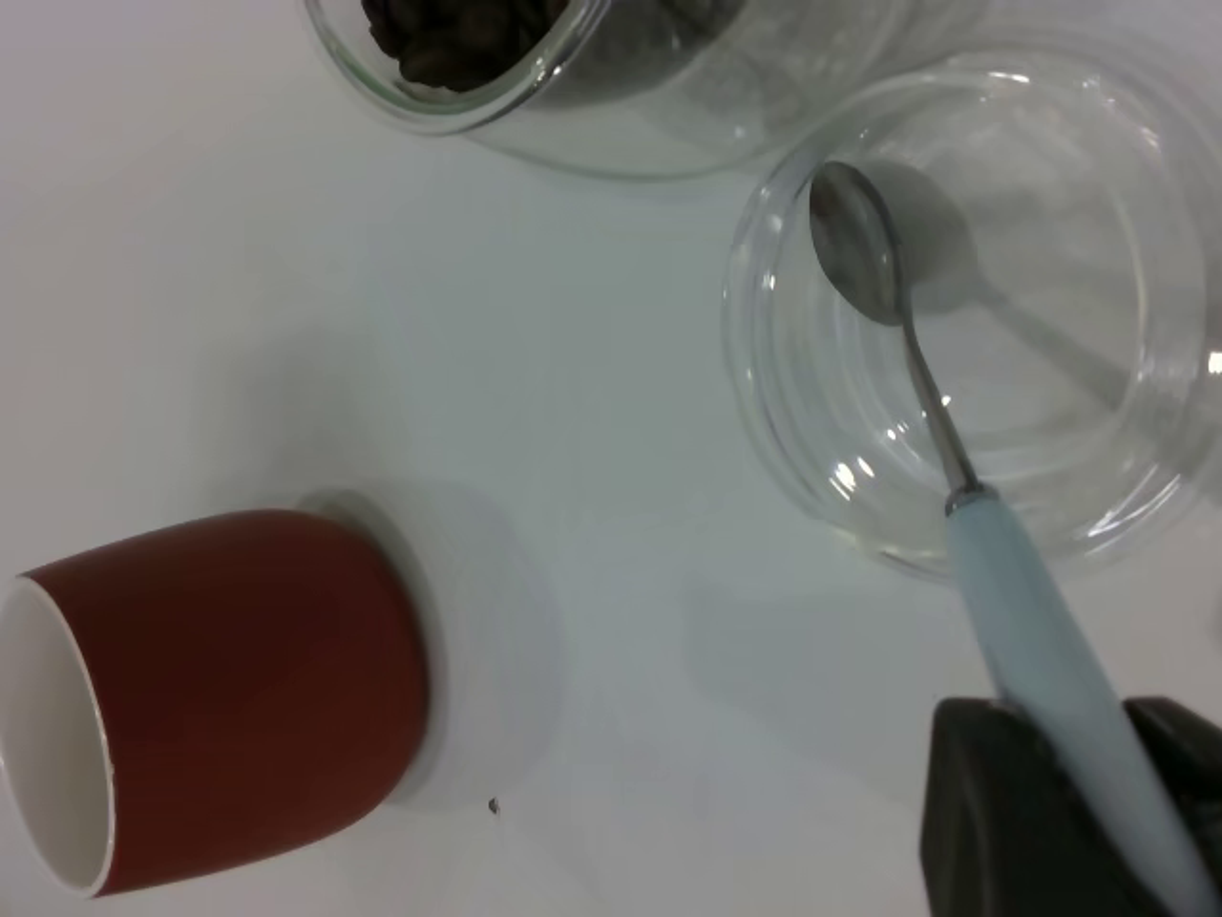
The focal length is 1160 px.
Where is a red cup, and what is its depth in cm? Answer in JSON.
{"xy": [214, 686], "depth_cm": 27.8}
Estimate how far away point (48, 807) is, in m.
0.310
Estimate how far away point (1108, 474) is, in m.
0.190
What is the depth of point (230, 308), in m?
0.382
